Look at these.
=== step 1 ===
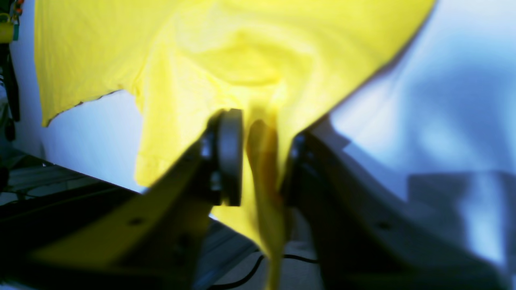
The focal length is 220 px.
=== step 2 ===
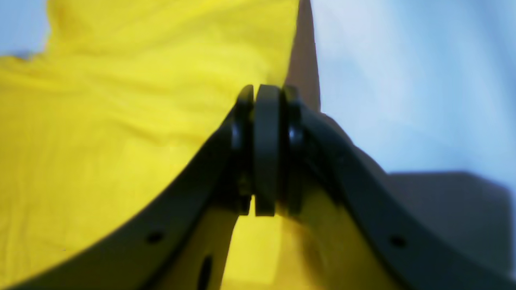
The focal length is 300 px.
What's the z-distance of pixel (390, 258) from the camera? 5.3 cm.
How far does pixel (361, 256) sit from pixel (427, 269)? 1.3 cm.
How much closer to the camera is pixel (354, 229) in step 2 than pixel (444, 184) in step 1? 3.0 cm.
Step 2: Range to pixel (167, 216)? 6.6 cm.
